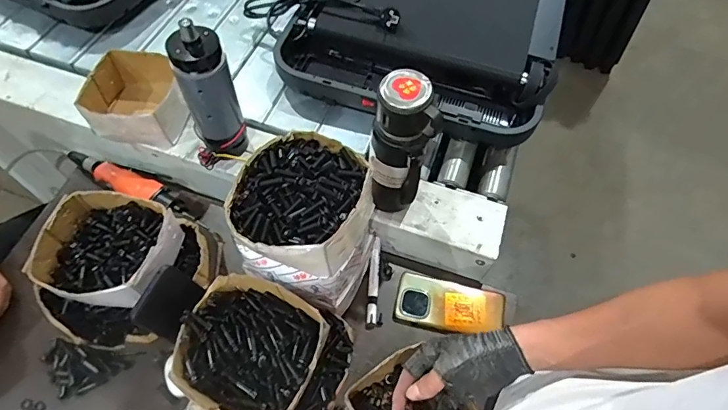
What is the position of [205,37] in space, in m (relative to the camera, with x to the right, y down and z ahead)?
(-0.209, -0.221, 0.580)

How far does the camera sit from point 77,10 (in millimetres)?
829

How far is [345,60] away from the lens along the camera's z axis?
32.77 inches

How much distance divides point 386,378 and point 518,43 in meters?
1.070

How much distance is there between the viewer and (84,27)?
2.815 ft

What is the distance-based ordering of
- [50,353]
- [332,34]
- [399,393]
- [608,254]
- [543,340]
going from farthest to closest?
[608,254], [332,34], [50,353], [399,393], [543,340]

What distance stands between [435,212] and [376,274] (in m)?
0.138

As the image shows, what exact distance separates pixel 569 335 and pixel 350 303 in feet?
1.014

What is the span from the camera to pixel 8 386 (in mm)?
624

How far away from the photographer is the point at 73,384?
62.1 cm

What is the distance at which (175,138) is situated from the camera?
74.7 cm

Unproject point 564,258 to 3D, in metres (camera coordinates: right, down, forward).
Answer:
(0.690, 0.185, 1.518)

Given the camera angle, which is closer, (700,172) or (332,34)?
(332,34)

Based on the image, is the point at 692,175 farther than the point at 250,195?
Yes

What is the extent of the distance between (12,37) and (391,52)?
753mm

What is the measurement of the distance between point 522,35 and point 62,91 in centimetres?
113.8

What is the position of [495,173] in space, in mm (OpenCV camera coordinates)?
(222, -54, 742)

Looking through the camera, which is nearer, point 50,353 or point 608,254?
point 50,353

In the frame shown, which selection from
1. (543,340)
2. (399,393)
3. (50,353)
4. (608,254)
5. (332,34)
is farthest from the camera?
(608,254)

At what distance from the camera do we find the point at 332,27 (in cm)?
80.0

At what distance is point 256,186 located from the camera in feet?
1.637

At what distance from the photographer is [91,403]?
0.616 meters

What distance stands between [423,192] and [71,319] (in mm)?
538
